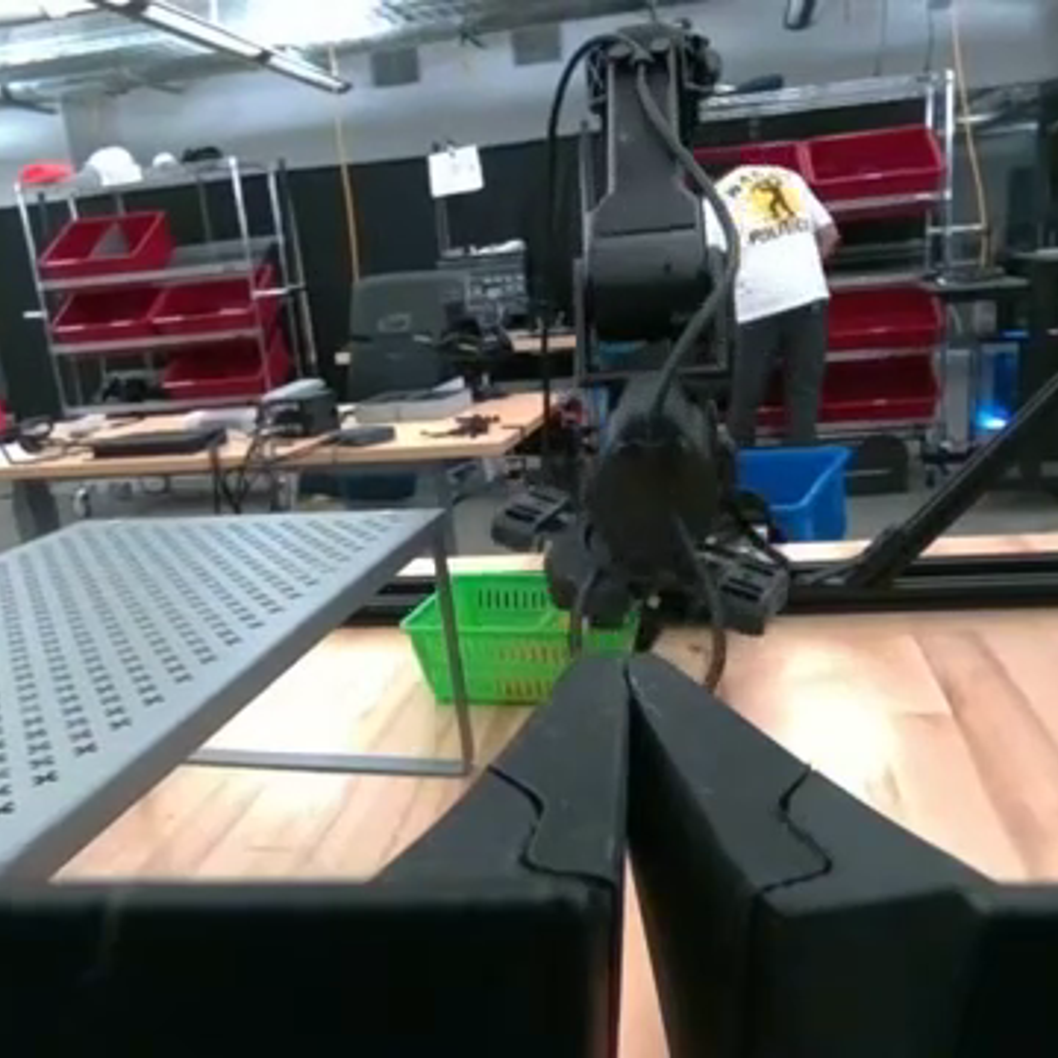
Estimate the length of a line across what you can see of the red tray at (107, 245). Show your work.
True size ≈ 58.9 cm
Opposite edges: (46, 251), (172, 238)
Apparent size = √((172 − 46)² + (251 − 238)²) = 127 px
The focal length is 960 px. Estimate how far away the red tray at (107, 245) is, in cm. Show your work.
Distance = focal length × true size / apparent size = 960 × 58.9 / 127 = 445.2 cm
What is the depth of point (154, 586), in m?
0.422
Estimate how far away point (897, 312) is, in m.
3.550
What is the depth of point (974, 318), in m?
3.611
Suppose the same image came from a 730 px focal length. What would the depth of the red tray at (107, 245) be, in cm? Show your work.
Distance = focal length × true size / apparent size = 730 × 58.9 / 127 = 338.6 cm
